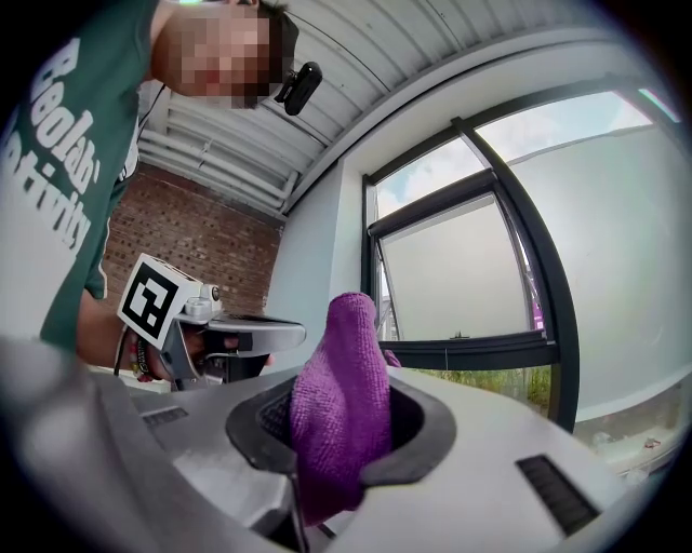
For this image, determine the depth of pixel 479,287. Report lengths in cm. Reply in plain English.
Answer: About 71.6 cm.
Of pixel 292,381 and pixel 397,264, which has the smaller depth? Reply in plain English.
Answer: Pixel 292,381 is the nearer one.
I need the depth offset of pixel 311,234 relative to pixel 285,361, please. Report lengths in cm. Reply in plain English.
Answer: Estimated 22.6 cm.
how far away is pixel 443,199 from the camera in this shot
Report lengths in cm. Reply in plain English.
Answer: Roughly 74.9 cm from the viewpoint.
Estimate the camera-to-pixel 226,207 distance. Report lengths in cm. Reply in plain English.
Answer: About 143.2 cm from the camera.
